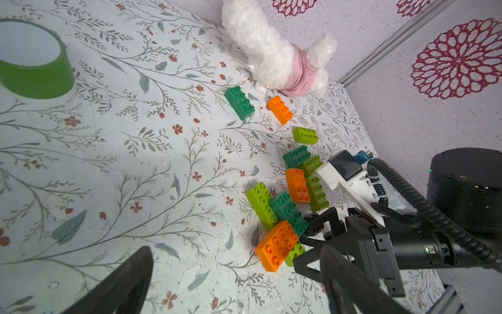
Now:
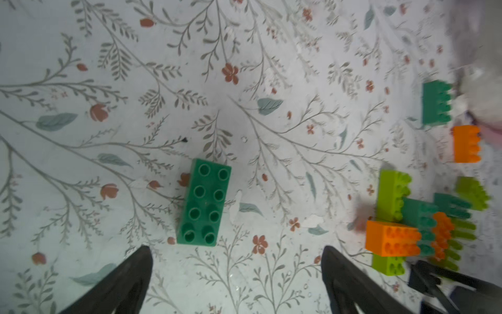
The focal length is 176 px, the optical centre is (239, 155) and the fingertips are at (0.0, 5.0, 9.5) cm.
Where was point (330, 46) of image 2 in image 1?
[116, 127]
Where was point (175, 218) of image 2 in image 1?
out of view
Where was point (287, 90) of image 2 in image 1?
[86, 197]
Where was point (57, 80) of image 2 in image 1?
out of view
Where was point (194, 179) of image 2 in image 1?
out of view
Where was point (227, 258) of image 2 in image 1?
out of view
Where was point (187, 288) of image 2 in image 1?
out of view
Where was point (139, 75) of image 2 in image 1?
out of view
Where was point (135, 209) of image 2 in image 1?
out of view
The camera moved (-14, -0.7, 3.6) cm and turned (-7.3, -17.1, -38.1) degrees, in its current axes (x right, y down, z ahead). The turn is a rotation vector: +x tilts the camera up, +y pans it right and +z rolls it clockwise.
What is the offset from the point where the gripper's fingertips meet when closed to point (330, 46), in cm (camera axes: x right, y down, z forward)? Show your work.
Same point in image 1: (116, 127)
Lens distortion: small
Without the rotation = (116, 127) rotated by (7.3, 17.1, 38.1) degrees = (220, 60)
Disparity in x = 220 - 330 = -110 px
Pixels from centre = 220 - 239 = -19 px
Depth = (focal length * move right - pixels from centre * move ahead) / disparity = (176 * (-14) - (-19) * 3.6) / (-110) = (-2464 - (-68.4)) / (-110) = -2395.6 / (-110) = 21.8 cm
Right of the camera: about 11.5 cm
Down from the camera: about -12.7 cm
Offset = (right, down, depth) - fingertips = (11.5, -12.7, 21.8) - (0.0, 5.0, 9.5) = (11.5, -17.7, 12.3) cm
Would the fingertips close on that exact spot? no
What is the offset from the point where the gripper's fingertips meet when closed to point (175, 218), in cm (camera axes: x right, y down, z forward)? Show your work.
Same point in image 1: out of view, so can't triangulate
Depth by eye: about 14.8 cm
Right of the camera: about -5.4 cm
Down from the camera: about 5.0 cm
Offset = (right, down, depth) - fingertips = (-5.4, 5.0, 14.8) - (0.0, 5.0, 9.5) = (-5.4, 0.0, 5.3) cm
Would the fingertips close on that exact spot? no
